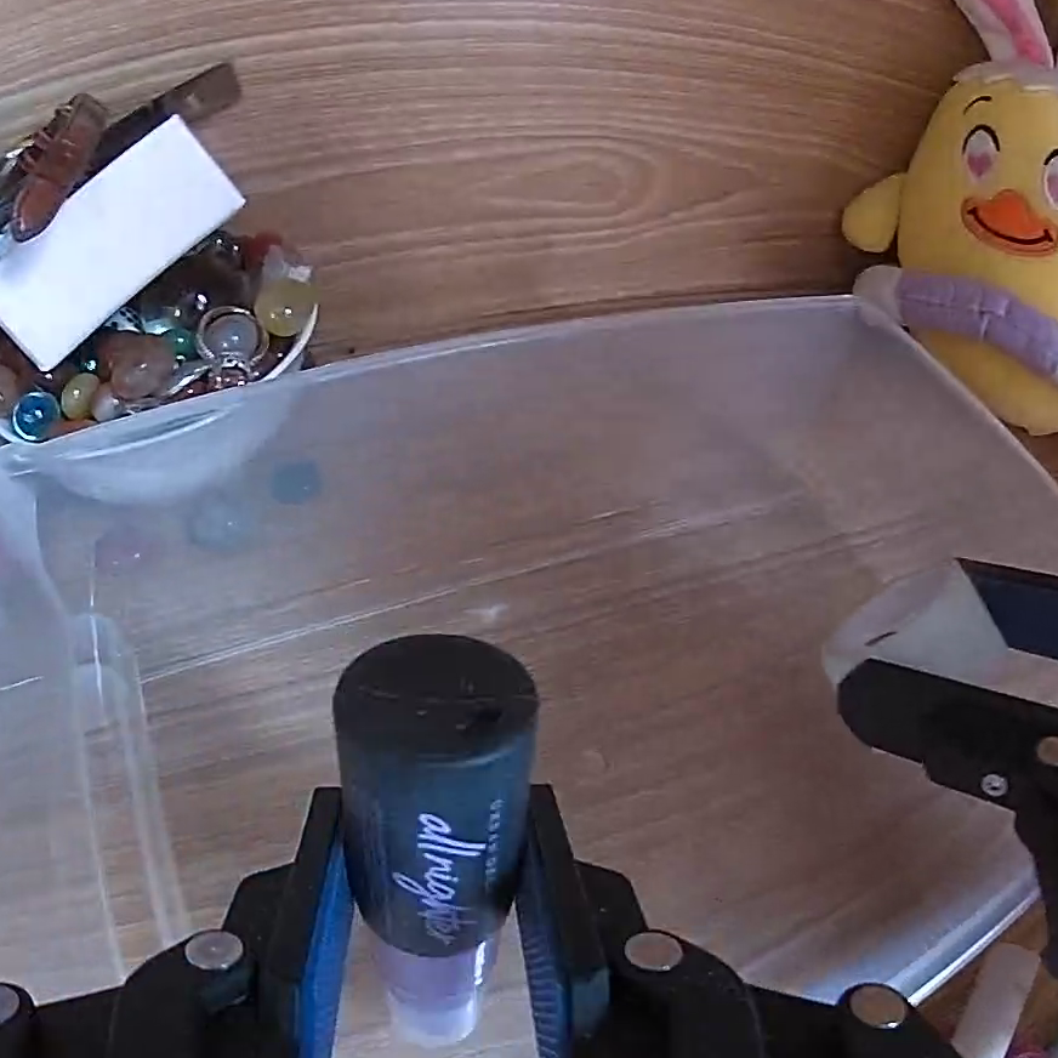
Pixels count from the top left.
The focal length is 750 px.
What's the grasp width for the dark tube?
2.4 centimeters
